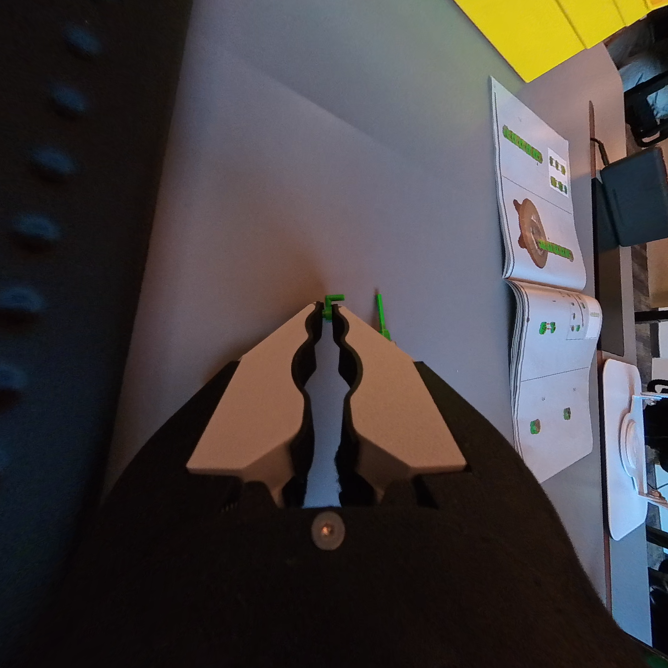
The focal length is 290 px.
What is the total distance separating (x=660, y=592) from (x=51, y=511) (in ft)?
6.735

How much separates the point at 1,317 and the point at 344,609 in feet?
0.356

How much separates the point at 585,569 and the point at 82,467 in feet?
1.547

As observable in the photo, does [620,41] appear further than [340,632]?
Yes

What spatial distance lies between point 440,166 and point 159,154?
0.196 m

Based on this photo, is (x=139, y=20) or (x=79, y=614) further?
(x=139, y=20)

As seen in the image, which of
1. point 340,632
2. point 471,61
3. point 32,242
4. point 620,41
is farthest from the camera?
point 620,41

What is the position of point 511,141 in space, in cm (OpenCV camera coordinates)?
(17.7, -19.3, 28.3)

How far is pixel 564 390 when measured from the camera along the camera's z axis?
12.21 inches

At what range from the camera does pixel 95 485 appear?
94mm

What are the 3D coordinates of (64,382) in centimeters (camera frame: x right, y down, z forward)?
(-8.0, 1.4, 8.4)

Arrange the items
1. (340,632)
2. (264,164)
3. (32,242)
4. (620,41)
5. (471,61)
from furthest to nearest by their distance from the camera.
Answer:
1. (620,41)
2. (471,61)
3. (264,164)
4. (32,242)
5. (340,632)

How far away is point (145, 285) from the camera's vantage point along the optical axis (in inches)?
4.48

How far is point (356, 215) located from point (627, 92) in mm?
2524

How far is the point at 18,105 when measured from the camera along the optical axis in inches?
3.22

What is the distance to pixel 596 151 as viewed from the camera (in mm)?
427

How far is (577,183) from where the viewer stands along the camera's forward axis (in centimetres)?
37.5

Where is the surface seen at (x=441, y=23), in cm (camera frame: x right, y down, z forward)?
(8.9, -25.6, 23.2)

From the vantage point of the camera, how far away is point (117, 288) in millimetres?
96

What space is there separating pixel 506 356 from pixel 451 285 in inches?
3.70

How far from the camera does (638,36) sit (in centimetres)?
158.1

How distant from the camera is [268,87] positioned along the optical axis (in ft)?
0.482

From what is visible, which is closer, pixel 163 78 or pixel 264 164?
pixel 163 78
